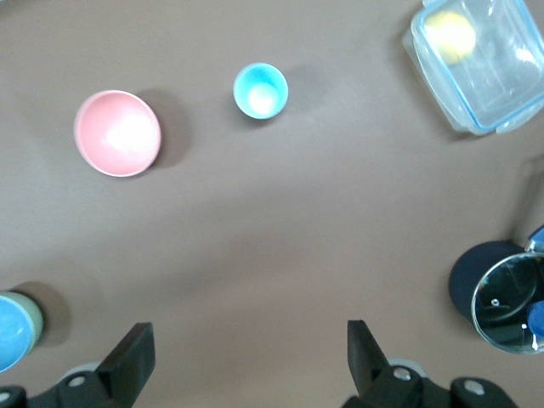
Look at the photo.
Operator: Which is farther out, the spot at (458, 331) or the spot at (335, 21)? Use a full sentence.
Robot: Of the two, the spot at (458, 331) and the spot at (335, 21), the farther is the spot at (458, 331).
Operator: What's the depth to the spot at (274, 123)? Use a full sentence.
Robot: The distance from the camera to the spot at (274, 123) is 55.8 centimetres.
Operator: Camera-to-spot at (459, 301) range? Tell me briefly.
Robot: The depth of the spot at (459, 301) is 56.1 centimetres.
